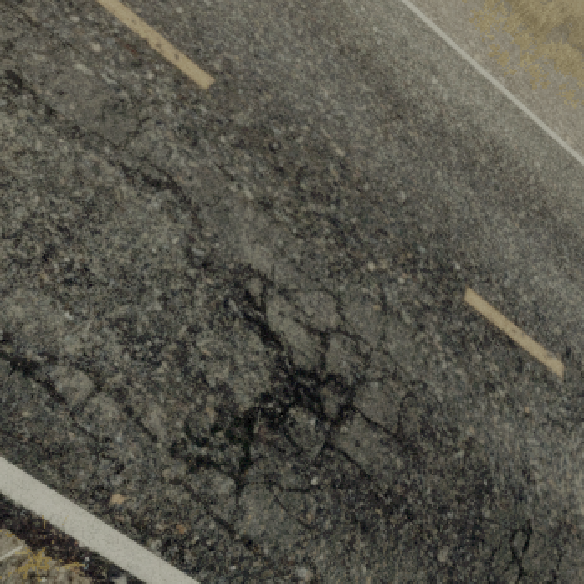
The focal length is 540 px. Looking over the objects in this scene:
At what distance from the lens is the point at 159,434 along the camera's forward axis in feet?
13.2

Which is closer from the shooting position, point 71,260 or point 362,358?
point 71,260

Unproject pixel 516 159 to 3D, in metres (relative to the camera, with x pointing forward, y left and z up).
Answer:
(7.39, -2.94, 1.80)

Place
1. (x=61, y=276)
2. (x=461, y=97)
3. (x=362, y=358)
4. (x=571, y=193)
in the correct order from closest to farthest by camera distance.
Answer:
(x=61, y=276)
(x=362, y=358)
(x=461, y=97)
(x=571, y=193)

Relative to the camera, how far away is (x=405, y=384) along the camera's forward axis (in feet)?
17.5

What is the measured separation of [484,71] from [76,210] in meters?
6.35

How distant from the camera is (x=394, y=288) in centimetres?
554

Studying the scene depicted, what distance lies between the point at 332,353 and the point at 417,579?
1.92 meters

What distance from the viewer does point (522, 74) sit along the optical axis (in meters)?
8.57

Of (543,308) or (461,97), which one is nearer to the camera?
(543,308)

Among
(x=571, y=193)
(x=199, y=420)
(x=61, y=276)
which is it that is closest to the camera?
(x=61, y=276)

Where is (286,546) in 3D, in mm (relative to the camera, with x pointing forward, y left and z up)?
(4393, 75, -1898)

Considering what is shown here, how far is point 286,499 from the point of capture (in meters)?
4.46

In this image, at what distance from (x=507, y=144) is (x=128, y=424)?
611cm

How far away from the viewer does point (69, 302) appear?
12.6 feet

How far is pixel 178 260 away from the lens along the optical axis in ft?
14.3

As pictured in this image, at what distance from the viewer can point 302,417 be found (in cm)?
468

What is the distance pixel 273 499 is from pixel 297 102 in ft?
12.3

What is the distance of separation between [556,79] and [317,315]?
692 cm

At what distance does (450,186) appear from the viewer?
6.45 metres

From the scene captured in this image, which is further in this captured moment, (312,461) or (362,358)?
(362,358)

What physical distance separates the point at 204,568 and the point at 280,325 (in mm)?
1877

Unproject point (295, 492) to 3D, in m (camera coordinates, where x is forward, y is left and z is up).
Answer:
(4.51, 0.01, -1.55)
